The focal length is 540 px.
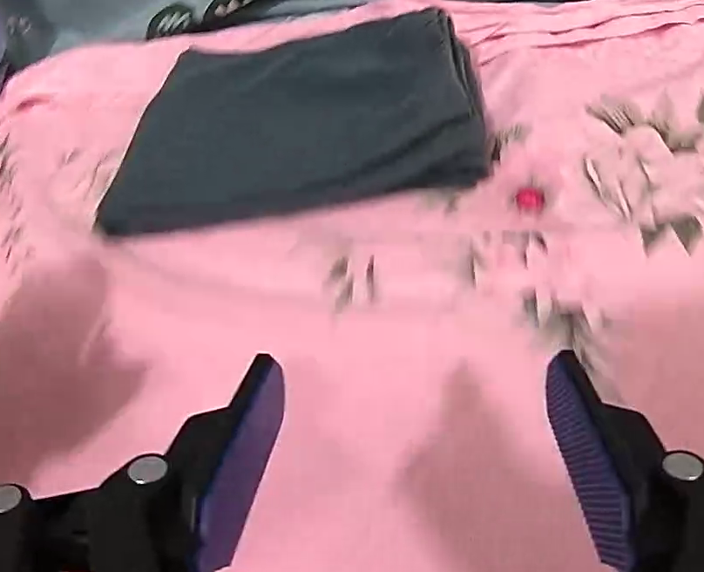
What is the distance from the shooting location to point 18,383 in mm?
282

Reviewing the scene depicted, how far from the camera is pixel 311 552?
19.0cm

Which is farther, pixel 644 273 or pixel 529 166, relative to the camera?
pixel 529 166

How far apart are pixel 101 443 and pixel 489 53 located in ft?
1.109

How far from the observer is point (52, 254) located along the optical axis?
34.5cm

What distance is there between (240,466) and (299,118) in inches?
10.37

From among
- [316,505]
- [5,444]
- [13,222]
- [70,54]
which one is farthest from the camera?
[70,54]

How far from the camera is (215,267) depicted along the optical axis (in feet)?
0.960

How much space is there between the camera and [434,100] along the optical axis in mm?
281

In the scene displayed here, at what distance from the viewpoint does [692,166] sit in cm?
24.7

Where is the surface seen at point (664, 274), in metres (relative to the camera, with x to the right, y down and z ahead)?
(0.143, -0.003, 0.218)

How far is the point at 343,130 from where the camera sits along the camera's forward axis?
0.300 m

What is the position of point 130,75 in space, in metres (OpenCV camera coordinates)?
(-0.214, -0.190, 0.447)

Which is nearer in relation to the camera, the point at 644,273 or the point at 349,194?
the point at 644,273

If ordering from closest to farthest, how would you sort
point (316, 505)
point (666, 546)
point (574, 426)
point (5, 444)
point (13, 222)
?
point (666, 546), point (574, 426), point (316, 505), point (5, 444), point (13, 222)

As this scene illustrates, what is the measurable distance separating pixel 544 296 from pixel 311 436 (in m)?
0.119

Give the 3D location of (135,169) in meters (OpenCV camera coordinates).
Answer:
(-0.149, -0.075, 0.339)

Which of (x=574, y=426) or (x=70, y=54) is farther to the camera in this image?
(x=70, y=54)

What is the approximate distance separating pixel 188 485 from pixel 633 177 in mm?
263

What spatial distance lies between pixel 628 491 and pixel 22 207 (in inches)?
18.48

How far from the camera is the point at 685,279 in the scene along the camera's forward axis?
0.698 feet

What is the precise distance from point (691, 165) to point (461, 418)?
0.621 feet

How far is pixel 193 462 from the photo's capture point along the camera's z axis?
3.32 inches
